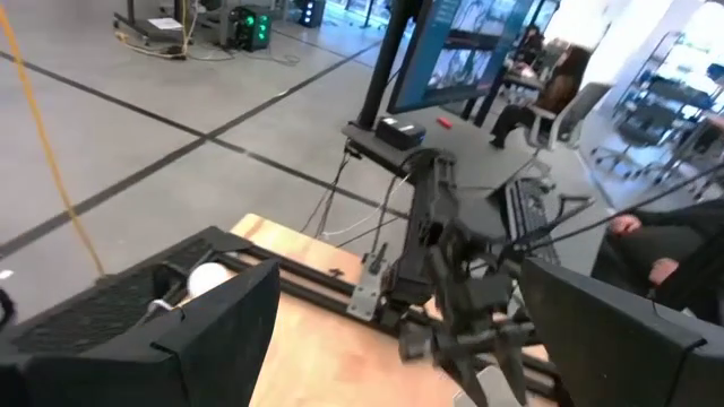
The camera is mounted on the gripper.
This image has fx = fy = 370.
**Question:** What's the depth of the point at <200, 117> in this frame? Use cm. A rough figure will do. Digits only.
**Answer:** 299

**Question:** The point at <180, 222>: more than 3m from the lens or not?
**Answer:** nope

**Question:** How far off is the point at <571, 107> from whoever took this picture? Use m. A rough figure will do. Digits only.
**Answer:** 2.93

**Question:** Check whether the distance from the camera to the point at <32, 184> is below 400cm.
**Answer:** yep

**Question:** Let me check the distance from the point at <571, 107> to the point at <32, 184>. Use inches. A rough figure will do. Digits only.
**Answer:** 143

